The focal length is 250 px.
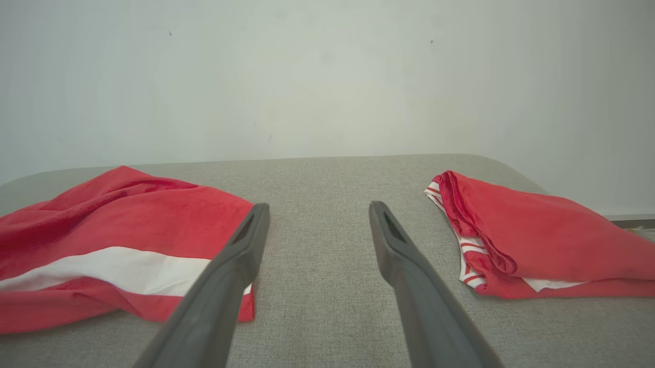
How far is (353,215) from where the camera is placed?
1.003 feet

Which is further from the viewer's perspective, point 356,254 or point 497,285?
point 356,254

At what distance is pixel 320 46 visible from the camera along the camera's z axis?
0.55 metres

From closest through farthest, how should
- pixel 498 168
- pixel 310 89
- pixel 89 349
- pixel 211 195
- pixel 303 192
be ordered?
pixel 89 349 → pixel 211 195 → pixel 303 192 → pixel 498 168 → pixel 310 89

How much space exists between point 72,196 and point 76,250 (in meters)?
0.09

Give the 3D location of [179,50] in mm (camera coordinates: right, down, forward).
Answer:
(-333, -341, 555)

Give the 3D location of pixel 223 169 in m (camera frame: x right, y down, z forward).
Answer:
(-0.187, -0.060, 0.449)

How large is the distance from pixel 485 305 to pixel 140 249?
295 mm

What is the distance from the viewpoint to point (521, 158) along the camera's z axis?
2.151 ft

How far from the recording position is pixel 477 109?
0.60m

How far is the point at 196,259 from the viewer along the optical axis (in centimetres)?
22.4

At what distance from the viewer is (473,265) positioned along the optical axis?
22.3 cm

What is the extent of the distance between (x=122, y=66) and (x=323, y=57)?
47.2 centimetres

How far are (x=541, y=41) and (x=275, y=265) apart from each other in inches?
28.03

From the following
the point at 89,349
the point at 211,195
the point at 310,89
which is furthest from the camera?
the point at 310,89

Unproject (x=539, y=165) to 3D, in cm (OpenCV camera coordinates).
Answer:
(56.4, -10.0, 66.3)

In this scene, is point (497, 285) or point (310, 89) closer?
point (497, 285)

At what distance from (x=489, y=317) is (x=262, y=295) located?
0.19 meters

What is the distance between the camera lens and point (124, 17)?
20.60 inches

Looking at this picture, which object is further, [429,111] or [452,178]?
[429,111]

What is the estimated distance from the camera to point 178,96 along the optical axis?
23.69 inches

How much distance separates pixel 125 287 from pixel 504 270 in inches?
11.98

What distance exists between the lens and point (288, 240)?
0.895 feet
